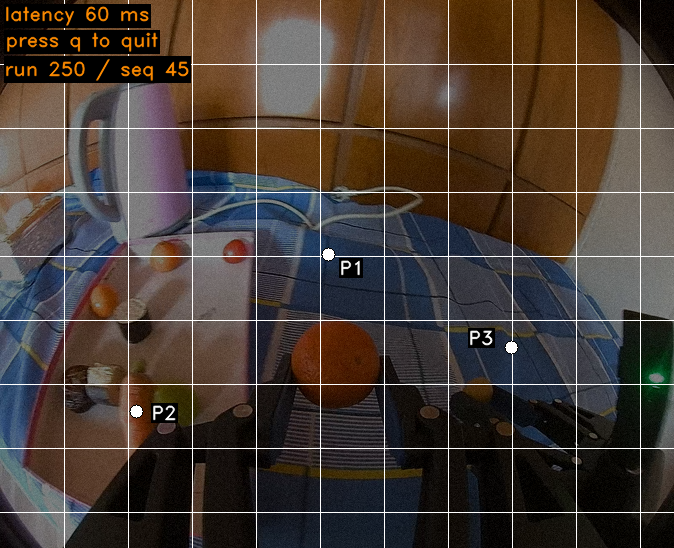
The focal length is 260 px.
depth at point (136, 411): 12cm
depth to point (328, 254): 33cm
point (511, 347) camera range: 26cm
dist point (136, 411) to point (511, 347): 38cm
